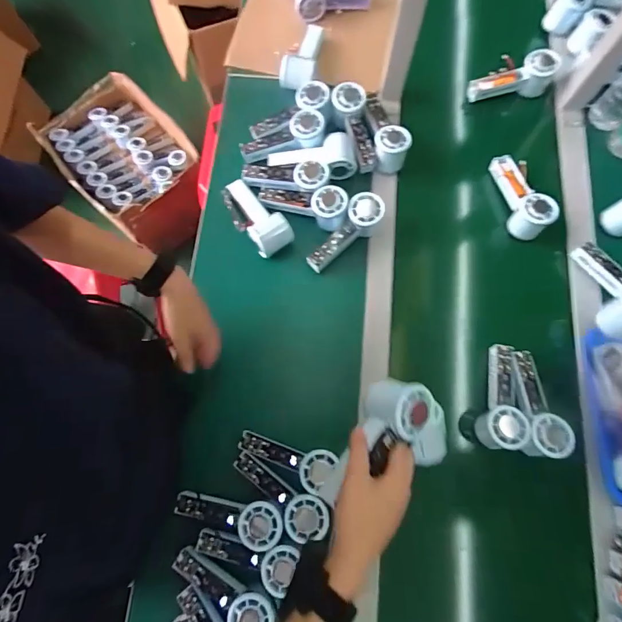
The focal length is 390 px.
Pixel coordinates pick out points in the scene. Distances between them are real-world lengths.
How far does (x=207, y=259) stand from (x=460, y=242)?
70.3 centimetres

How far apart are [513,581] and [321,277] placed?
121.5 cm

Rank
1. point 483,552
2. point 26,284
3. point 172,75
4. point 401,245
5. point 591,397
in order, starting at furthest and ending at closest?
1. point 172,75
2. point 483,552
3. point 401,245
4. point 591,397
5. point 26,284

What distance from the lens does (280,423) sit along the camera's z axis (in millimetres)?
699

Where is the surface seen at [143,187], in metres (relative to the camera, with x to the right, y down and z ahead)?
(-0.537, -0.395, 1.247)

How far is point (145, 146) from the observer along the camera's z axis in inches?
51.05

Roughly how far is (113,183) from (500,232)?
1143mm

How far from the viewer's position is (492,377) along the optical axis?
58.3cm

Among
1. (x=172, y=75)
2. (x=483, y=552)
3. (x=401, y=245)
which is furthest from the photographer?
(x=172, y=75)

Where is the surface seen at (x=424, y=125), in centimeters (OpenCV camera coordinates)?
(23.6, -38.5, 80.7)

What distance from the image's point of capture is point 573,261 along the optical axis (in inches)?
25.49

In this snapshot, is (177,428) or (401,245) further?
(401,245)

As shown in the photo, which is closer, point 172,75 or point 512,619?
point 512,619

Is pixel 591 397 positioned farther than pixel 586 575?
No

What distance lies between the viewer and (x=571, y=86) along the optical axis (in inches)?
27.72

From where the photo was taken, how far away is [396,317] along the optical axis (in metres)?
1.09

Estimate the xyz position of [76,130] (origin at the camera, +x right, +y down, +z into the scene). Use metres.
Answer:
(-0.795, -0.613, 1.319)

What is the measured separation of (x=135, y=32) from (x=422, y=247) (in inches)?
62.50

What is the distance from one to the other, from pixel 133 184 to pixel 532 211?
3.747ft

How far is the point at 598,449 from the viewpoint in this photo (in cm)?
58.3

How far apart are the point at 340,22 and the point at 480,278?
2.268 feet

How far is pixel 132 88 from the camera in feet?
4.30

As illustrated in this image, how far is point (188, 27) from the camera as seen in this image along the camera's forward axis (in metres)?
1.24
